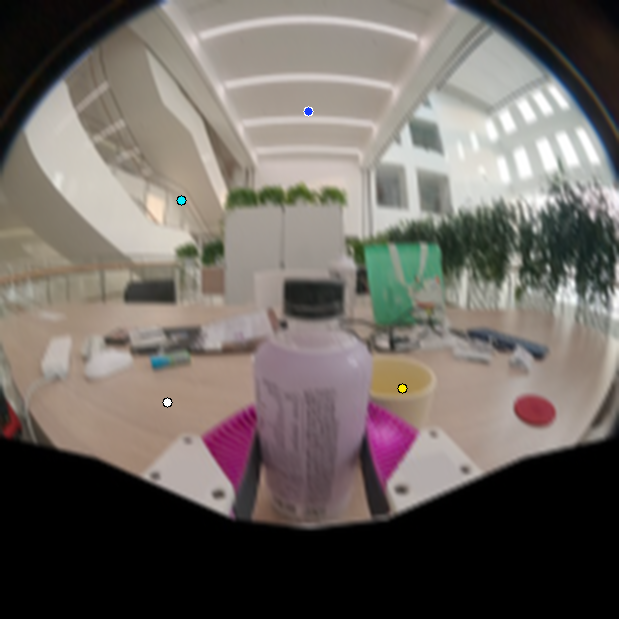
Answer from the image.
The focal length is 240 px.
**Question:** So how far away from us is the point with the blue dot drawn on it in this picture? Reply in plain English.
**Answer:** The camera sees the point with the blue dot drawn on it at a depth of 4824 millimetres.

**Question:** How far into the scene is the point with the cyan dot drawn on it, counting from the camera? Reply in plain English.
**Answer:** Relative to the camera, the point with the cyan dot drawn on it sits at a depth of 5145 millimetres.

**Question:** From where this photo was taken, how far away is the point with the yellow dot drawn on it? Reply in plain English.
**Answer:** The point with the yellow dot drawn on it is at a depth of 245 millimetres.

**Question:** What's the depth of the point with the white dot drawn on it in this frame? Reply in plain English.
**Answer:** The camera is separated from the point with the white dot drawn on it by 274 millimetres.

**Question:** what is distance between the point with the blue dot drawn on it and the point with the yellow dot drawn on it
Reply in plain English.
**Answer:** The distance from the point with the blue dot drawn on it to the point with the yellow dot drawn on it is 7030 millimetres.

